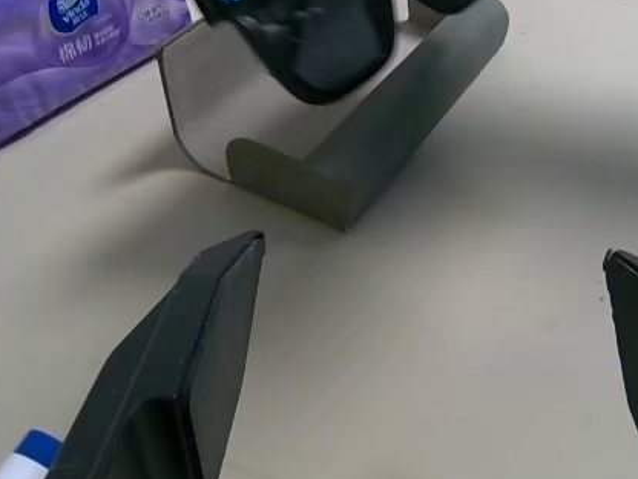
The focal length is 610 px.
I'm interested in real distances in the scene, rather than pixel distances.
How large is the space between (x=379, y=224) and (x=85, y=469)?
0.544 ft

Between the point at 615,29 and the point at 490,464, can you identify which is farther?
the point at 615,29

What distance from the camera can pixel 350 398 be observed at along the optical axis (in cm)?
18.0

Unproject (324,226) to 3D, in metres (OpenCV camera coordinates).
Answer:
(0.002, -0.005, 0.230)

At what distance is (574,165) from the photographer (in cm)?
23.7

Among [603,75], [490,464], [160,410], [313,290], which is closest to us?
[160,410]

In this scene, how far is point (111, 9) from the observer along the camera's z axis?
11.34 inches

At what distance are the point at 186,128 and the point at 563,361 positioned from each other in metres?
0.17

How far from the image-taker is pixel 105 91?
304mm

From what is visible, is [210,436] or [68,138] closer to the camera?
[210,436]

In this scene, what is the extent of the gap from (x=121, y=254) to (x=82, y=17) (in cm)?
12.0

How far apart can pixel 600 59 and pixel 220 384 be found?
0.859 feet

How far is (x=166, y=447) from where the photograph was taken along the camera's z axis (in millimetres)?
84

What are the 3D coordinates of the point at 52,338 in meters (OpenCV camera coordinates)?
(-0.086, 0.032, 0.207)

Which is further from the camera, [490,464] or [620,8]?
[620,8]

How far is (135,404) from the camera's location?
8.0 centimetres

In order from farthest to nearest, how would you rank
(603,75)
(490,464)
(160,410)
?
(603,75), (490,464), (160,410)

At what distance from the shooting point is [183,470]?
0.287 feet

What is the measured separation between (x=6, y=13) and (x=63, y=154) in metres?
0.06

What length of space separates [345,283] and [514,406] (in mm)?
69

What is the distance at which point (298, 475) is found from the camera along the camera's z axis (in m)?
0.17

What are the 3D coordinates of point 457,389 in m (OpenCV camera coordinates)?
(0.042, 0.045, 0.178)

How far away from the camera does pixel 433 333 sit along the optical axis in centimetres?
19.2
